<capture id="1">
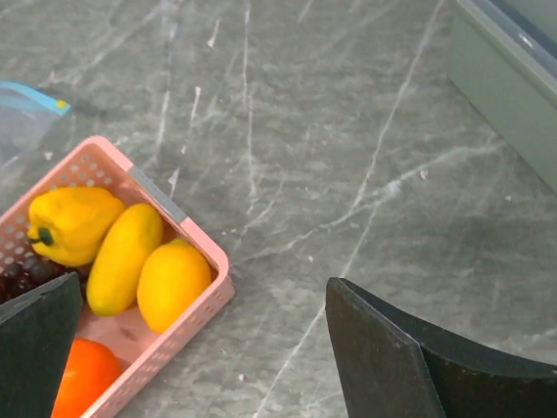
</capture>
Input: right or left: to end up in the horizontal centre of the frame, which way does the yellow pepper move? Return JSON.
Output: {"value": "right"}
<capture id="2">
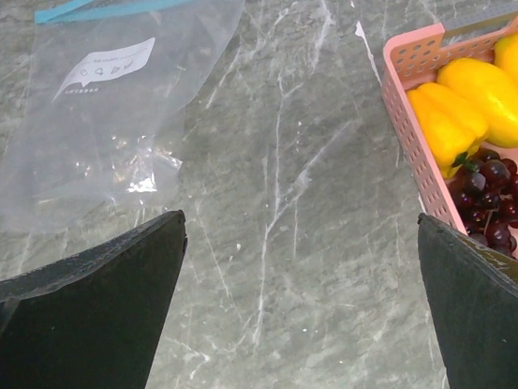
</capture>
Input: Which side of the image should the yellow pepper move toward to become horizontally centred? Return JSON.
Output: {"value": "left"}
